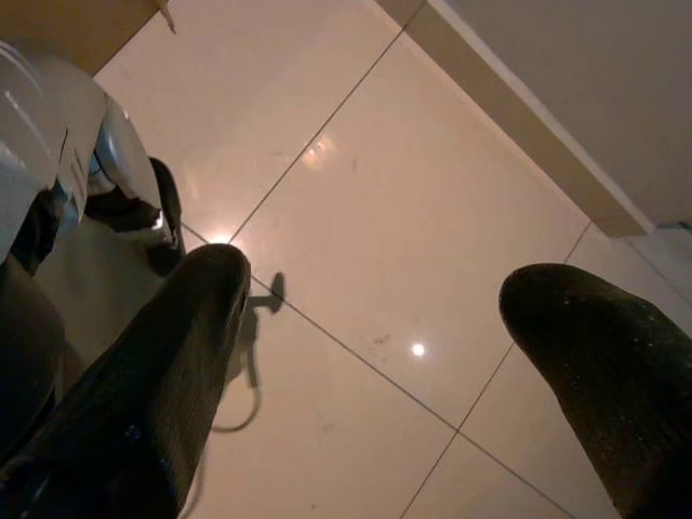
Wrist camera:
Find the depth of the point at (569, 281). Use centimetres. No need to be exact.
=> 9 centimetres
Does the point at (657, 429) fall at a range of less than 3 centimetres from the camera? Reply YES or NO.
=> NO
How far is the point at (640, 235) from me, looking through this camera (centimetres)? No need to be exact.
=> 80 centimetres
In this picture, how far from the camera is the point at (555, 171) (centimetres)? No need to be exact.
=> 80 centimetres
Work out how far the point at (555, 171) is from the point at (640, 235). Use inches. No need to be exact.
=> 8 inches
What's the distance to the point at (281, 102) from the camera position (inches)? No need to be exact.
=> 27 inches
